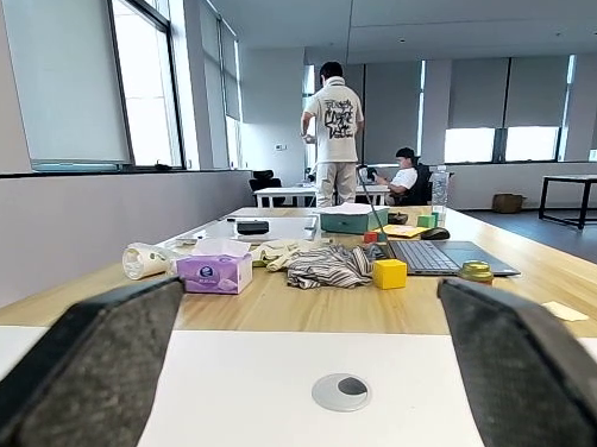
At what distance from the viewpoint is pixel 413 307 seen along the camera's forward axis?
0.532m

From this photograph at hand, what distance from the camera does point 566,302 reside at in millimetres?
528

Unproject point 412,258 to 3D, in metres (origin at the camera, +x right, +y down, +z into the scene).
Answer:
(0.240, 0.075, 0.751)

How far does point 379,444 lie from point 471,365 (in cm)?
23.2

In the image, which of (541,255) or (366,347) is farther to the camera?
(541,255)

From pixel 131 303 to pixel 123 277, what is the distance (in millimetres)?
702

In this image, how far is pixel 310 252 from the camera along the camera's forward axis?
27.96 inches

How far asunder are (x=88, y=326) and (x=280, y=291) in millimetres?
560

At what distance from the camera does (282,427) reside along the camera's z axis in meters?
0.283

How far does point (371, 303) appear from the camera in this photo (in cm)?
55.4

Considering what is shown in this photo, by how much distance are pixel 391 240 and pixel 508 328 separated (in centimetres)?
87.3

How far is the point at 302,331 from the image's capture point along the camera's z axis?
18.33 inches

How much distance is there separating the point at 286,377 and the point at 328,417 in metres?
0.068

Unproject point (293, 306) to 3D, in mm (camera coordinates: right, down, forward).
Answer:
(-8, 129, 550)

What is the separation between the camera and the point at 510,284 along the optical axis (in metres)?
0.604

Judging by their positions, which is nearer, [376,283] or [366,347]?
[366,347]

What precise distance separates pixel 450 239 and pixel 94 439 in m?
0.957

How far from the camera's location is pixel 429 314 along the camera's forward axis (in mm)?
505

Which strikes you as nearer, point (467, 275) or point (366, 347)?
point (366, 347)

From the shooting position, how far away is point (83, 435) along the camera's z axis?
5.8cm

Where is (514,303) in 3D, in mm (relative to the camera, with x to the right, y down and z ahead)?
(41, 15, 67)
